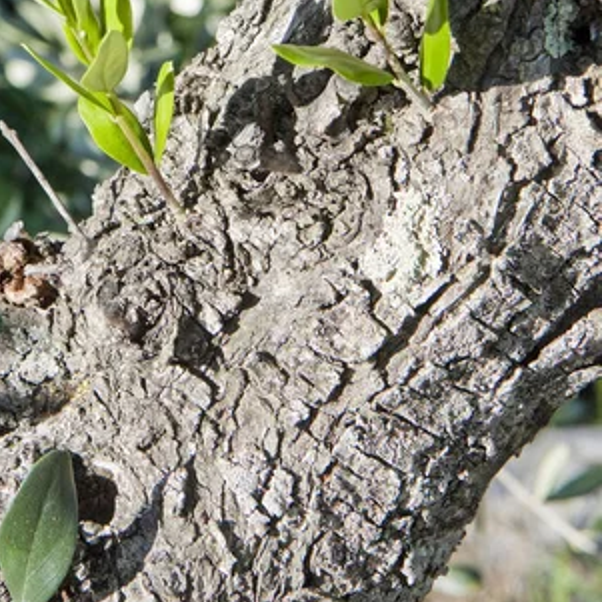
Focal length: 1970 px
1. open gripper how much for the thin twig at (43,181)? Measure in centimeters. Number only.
0.2
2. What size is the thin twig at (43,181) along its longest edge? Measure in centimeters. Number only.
3.9
